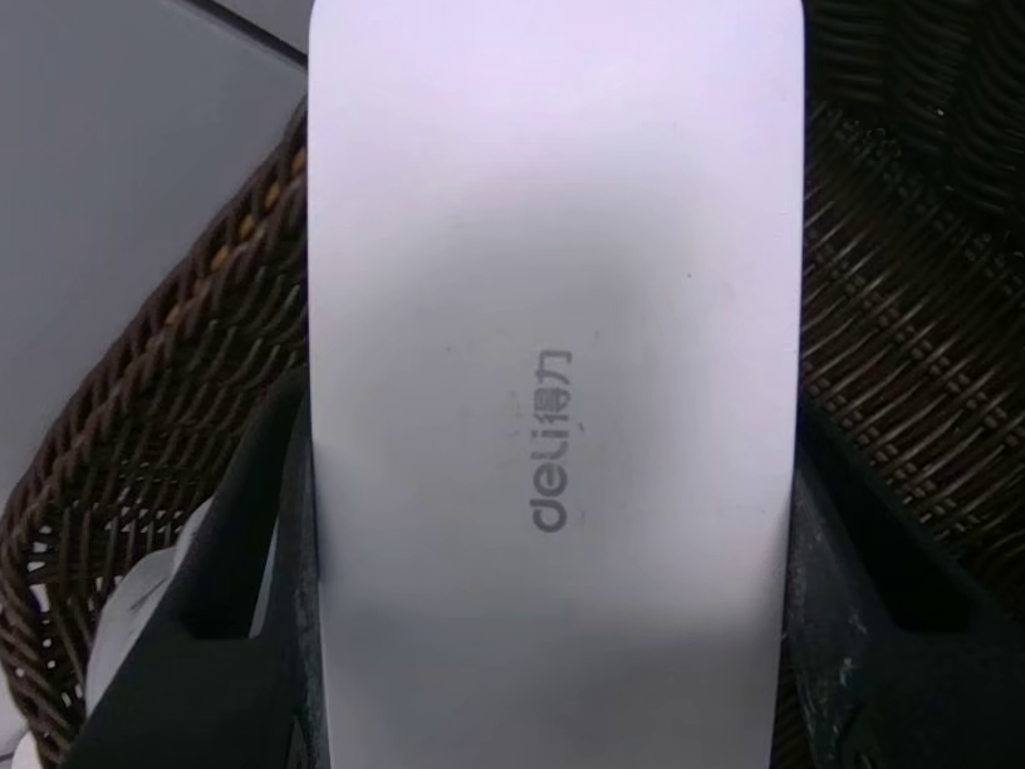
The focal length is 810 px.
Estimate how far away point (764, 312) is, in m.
0.105
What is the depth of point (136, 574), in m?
0.221
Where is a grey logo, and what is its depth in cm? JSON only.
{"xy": [550, 397], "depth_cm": 10.8}
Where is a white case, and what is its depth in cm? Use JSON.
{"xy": [557, 102], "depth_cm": 10.2}
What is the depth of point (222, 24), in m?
0.170
